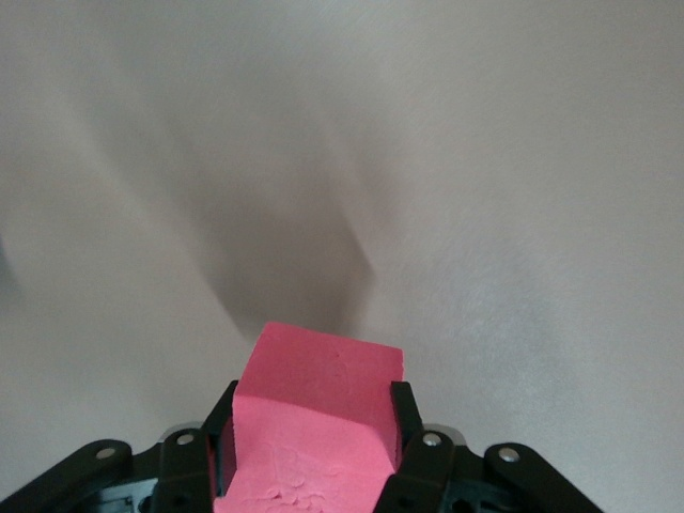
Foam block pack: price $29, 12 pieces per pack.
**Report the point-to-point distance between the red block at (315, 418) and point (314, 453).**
distance from the red block at (315, 418) to point (314, 453) is roughly 1.3 cm

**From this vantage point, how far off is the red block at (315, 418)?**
In camera coordinates, the red block at (315, 418) has a depth of 13.2 cm.

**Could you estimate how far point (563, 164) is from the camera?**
The z-distance from the camera to point (563, 164) is 19.5 cm.

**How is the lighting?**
Soft and somewhat dim, with blurry shadows.

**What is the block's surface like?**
It is mostly smooth, with some small dents and chips near the bottom of the photo.

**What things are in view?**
A pink block, black gripper fingers and a plain pale surface.

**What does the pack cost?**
$29

